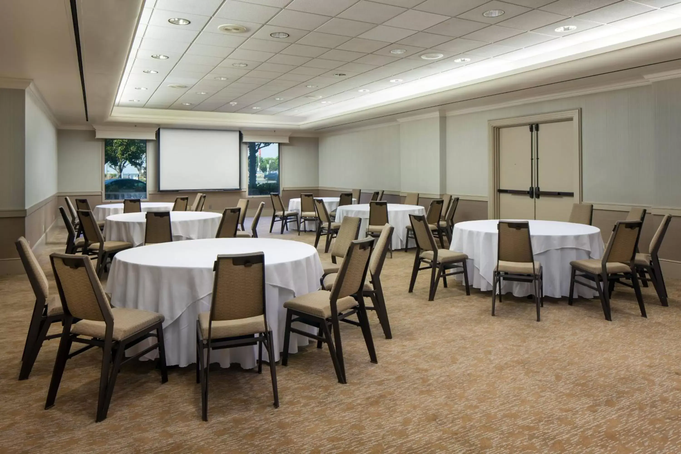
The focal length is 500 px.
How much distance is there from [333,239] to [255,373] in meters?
6.49

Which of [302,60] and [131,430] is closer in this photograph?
[131,430]

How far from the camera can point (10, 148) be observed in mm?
7047

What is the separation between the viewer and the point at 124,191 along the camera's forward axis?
47.3 feet

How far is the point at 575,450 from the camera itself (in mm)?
2418

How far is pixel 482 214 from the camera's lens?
10180 millimetres

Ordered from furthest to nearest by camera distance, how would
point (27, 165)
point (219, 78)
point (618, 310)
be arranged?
1. point (219, 78)
2. point (27, 165)
3. point (618, 310)

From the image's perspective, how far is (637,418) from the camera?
2.73 meters

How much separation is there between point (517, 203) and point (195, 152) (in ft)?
31.0

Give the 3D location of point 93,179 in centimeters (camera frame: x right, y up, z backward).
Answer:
(-689, 132, -1398)

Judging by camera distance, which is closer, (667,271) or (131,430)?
(131,430)

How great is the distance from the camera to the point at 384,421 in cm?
273

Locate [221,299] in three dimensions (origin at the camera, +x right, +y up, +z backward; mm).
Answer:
(-665, -406, -2799)

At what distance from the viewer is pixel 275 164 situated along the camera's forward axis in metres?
16.5

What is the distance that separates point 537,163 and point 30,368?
8.25m

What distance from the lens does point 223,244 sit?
14.6 feet

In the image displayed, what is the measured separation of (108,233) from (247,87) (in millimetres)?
4237

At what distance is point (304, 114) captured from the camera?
1443 centimetres

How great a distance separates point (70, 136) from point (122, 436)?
13.1 m

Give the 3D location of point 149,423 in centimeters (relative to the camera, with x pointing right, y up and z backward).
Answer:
(-104, -107, -272)

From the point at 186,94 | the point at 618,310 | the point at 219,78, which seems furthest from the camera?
the point at 186,94

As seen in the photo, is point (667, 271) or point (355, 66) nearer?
point (667, 271)

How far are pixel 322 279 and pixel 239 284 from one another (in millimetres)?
1470
